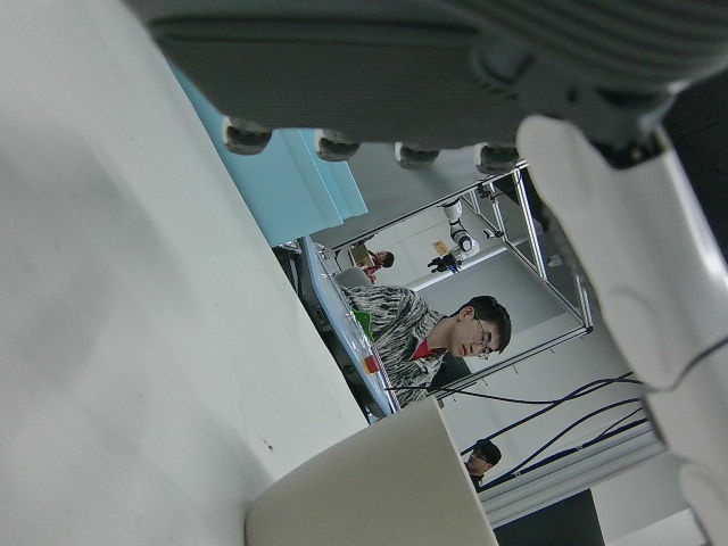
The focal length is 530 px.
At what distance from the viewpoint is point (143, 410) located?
210 mm

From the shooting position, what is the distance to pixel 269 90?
0.085 m

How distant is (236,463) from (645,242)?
247mm

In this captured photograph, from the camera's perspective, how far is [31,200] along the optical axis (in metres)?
0.196

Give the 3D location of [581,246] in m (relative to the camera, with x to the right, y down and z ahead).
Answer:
(0.032, -0.004, 0.079)

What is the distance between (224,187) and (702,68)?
1.595 ft

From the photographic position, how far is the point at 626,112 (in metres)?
0.067

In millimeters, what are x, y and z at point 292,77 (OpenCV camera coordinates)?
(-11, -30, 81)

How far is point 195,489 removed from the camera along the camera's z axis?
221 millimetres

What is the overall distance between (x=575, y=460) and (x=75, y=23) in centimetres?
90.6

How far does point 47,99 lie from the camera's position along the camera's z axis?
0.240m

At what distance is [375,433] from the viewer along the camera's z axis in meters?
0.249

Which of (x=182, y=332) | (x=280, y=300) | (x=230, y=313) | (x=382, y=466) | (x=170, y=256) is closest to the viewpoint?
(x=382, y=466)

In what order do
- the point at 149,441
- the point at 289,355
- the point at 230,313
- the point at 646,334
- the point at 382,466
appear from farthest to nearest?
the point at 289,355, the point at 230,313, the point at 382,466, the point at 149,441, the point at 646,334

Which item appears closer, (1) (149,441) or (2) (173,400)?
(1) (149,441)

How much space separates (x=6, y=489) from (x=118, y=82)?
0.947 feet

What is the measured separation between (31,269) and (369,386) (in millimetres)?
685

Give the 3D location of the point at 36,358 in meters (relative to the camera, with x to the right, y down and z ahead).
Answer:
(-0.103, 0.028, 0.164)

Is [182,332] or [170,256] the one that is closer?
[182,332]

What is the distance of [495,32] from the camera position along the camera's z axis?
0.062 metres

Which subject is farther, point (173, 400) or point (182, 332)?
point (182, 332)

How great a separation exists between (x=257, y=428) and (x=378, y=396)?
0.550 meters

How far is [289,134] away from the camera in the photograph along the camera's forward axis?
555 mm
